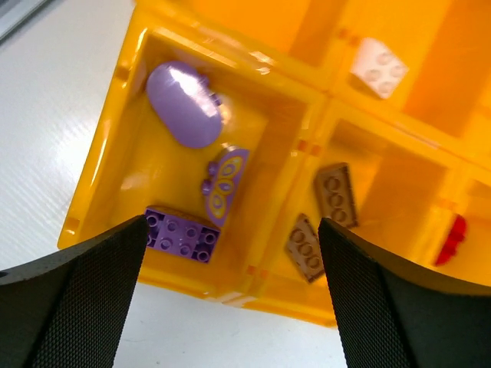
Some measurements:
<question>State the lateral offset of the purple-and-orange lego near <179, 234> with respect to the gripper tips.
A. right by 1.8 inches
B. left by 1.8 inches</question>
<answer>B.</answer>
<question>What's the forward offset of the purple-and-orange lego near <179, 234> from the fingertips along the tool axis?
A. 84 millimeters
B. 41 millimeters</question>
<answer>B.</answer>
